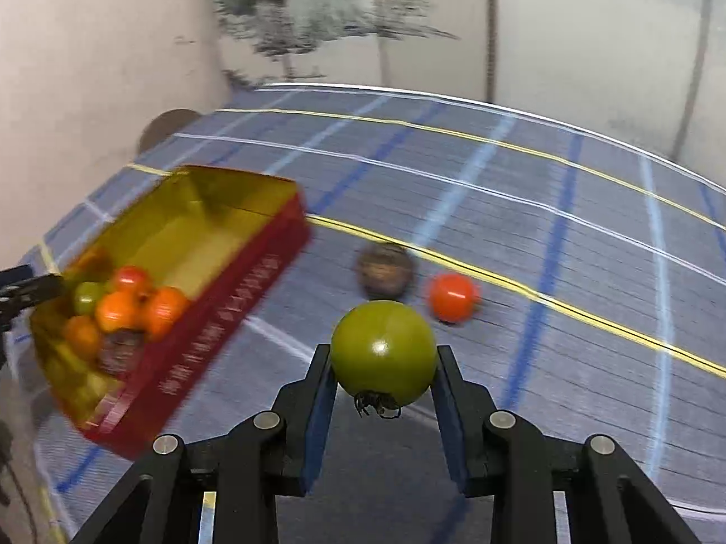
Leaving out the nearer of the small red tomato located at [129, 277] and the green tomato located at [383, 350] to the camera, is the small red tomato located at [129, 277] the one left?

Yes

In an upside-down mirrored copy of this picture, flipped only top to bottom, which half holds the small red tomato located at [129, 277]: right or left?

Left

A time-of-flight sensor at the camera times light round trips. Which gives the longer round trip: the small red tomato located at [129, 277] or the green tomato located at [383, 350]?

The small red tomato

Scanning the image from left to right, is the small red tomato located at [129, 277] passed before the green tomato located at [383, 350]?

Yes

